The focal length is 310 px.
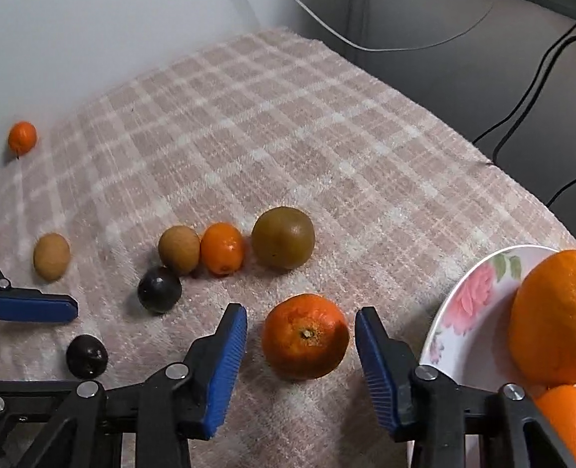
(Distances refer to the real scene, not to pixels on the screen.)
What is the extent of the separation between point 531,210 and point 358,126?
16.1 centimetres

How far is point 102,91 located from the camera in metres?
0.28

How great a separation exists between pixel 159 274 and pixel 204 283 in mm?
28

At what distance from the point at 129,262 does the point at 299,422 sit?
13.1 cm

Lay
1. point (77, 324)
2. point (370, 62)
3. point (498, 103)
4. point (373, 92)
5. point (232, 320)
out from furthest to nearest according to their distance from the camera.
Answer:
point (370, 62) → point (498, 103) → point (373, 92) → point (77, 324) → point (232, 320)

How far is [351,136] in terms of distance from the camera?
225 millimetres

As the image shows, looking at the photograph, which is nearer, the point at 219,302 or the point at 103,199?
the point at 219,302

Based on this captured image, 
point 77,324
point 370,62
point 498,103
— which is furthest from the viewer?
point 370,62

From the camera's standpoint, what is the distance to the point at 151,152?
220mm

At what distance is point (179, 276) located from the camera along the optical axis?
16.5cm

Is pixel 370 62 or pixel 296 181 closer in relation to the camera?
pixel 296 181

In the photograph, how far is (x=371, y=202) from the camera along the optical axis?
0.19 meters

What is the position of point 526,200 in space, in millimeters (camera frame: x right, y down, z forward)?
(199, -28, 198)

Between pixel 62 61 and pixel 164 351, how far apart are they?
31.2 cm

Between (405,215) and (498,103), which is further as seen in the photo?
(498,103)

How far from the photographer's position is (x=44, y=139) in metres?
0.24

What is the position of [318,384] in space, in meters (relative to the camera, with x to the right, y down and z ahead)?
(0.014, 0.073, 0.136)

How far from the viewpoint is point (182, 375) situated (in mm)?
75

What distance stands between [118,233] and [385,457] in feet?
0.66

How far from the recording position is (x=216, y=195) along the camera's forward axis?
0.645ft

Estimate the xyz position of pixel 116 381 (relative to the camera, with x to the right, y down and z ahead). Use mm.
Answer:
(-91, 78, 130)

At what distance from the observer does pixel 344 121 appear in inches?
9.31

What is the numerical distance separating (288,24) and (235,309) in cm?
42.0
